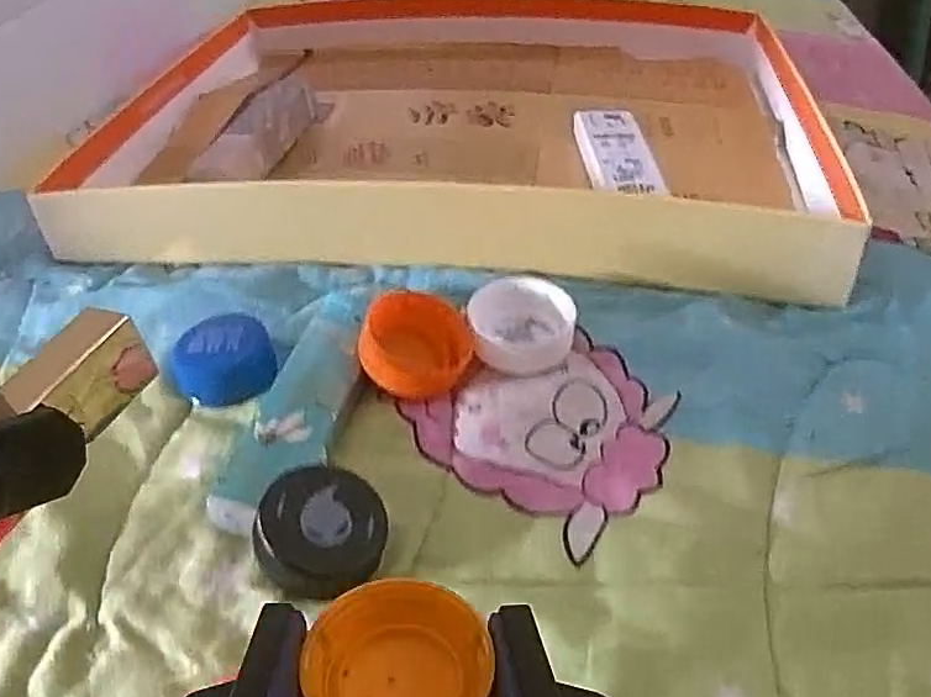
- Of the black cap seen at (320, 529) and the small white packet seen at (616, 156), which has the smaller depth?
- The nearer one is the black cap.
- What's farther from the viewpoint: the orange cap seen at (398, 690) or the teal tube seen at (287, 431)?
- The teal tube is more distant.
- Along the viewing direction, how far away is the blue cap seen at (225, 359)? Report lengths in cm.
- Estimated at 21.0 cm.
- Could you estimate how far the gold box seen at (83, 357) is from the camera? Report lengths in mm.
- Estimated at 153 mm.
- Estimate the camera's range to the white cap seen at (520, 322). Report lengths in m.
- Close to 0.222 m.
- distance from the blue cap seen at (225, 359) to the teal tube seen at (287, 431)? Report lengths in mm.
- ~35 mm
